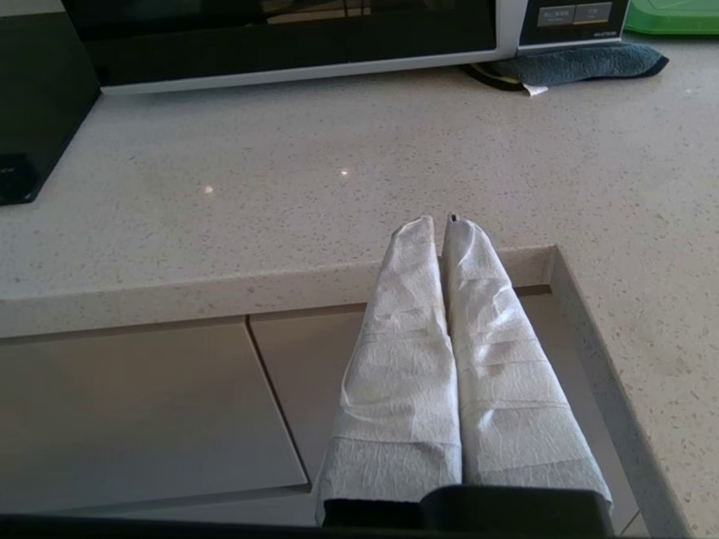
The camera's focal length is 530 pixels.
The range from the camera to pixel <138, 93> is 49 centimeters.
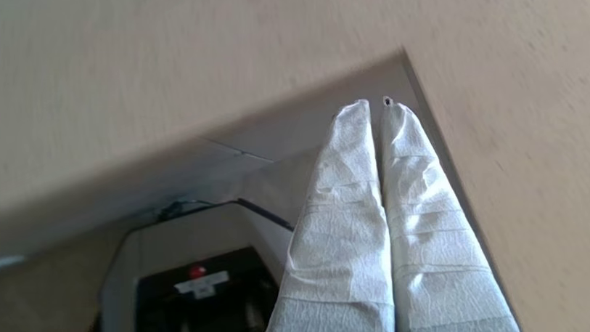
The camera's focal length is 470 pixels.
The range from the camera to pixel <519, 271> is 37 centimeters.
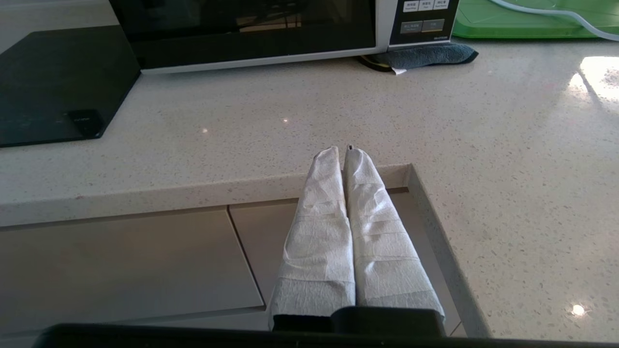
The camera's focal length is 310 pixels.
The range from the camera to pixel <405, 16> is 45 centimeters.
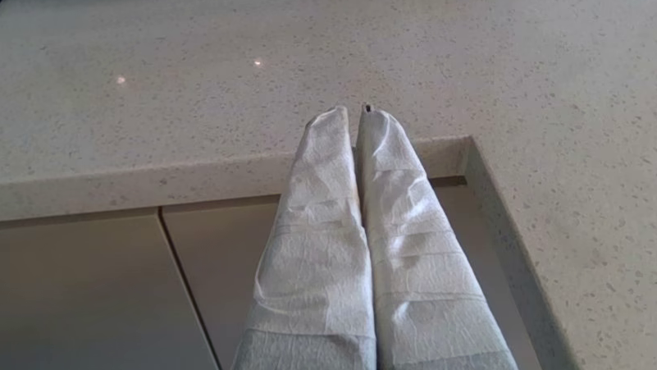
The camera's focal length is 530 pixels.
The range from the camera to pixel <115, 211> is 38 centimeters.
